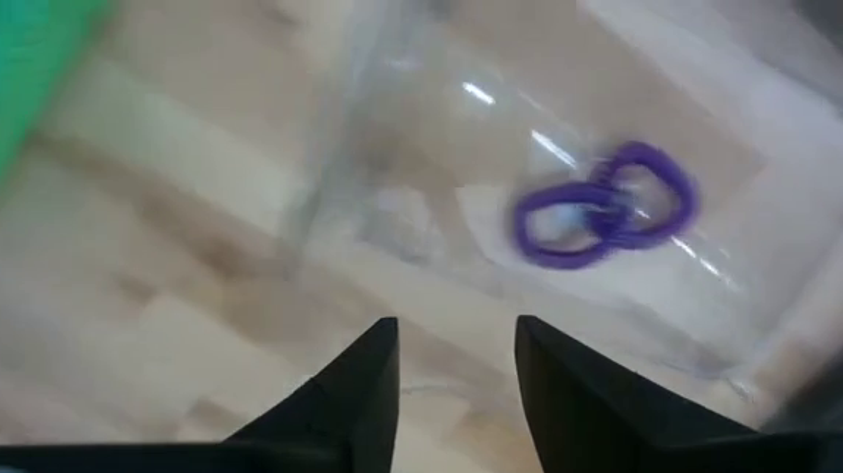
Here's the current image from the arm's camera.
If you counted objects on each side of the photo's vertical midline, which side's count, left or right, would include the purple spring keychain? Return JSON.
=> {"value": "right"}
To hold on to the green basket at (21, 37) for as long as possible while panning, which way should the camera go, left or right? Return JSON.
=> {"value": "left"}
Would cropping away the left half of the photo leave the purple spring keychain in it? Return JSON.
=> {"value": "yes"}
